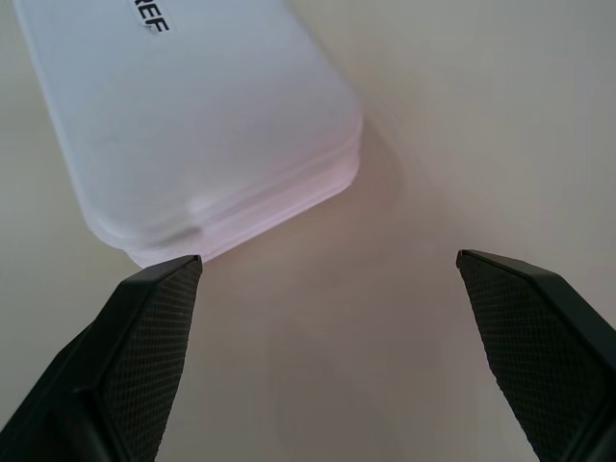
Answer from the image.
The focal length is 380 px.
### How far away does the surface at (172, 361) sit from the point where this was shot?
7.9 centimeters

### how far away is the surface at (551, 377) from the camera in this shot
6.5 centimeters

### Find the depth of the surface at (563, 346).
6.2 centimeters

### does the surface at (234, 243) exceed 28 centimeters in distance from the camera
no

